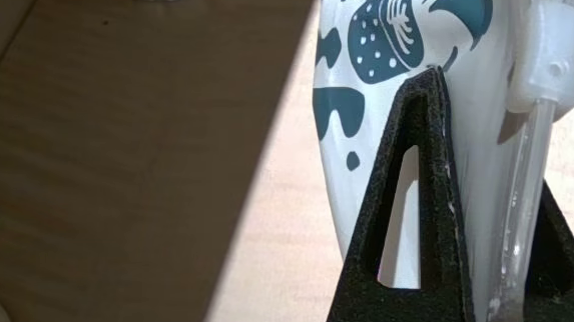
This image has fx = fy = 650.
Report the depth value at the point at x=255, y=113.
(A) 554mm
(B) 315mm
B
How far is it from the point at x=306, y=209 over to the point at x=255, y=113?
(A) 115mm
(B) 80mm
(C) 56mm
C
Is the point at x=306, y=209 out past 700mm from the camera?
(A) No
(B) Yes
A
Report the point-to-point distance between the point at x=250, y=133 and the point at x=171, y=51.
(A) 223mm
(B) 149mm
(C) 99mm
(D) 66mm
D
Please estimate how far the point at x=208, y=7 lies from the point at x=236, y=196.
(A) 110mm
(B) 56mm
A
The point at x=250, y=133 is how far from the camera?
(A) 173mm
(B) 312mm
(C) 562mm
B
Give the depth of the point at x=236, y=196 relative to the camera.
(A) 299mm
(B) 192mm
A
i need the depth for the point at x=171, y=51
(A) 341mm
(B) 994mm
(C) 696mm
(D) 487mm
A
